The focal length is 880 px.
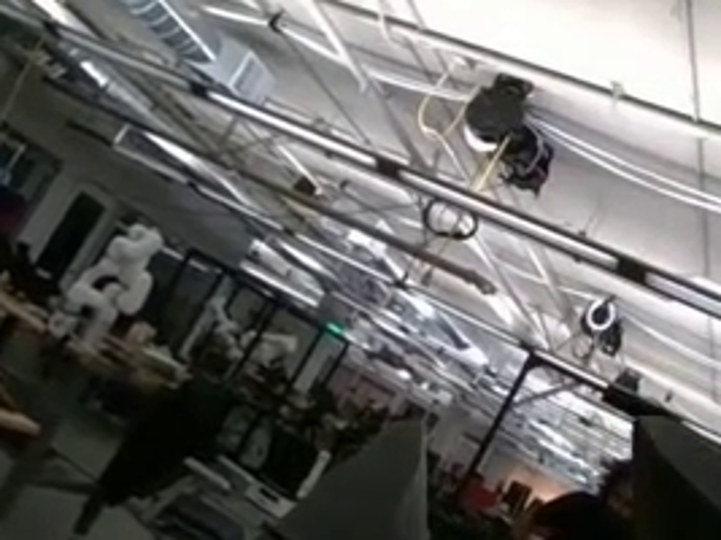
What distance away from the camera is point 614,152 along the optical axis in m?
4.21

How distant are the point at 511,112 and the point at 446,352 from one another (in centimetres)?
173.2

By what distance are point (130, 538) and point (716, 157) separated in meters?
3.29

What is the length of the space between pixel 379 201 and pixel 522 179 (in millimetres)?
1230

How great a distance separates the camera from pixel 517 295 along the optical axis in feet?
17.69

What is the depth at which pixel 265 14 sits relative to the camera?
16.265 feet

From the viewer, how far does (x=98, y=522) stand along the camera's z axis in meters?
4.32

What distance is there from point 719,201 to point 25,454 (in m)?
3.24

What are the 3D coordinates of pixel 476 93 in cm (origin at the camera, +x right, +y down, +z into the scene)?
(58.9, -87.8, 438.5)

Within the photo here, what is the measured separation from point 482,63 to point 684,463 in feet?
13.90

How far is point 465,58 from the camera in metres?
4.20

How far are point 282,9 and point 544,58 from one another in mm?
1600

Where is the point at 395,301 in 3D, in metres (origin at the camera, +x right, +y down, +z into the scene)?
(0.233, 0.198, 5.495)

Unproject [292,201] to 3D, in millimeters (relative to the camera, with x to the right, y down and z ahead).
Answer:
(-407, -427, 5612)

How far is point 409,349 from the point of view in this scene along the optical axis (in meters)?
5.41

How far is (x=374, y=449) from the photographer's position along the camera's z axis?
9.5 cm

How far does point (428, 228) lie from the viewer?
5.44 meters

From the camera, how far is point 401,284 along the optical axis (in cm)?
547.7
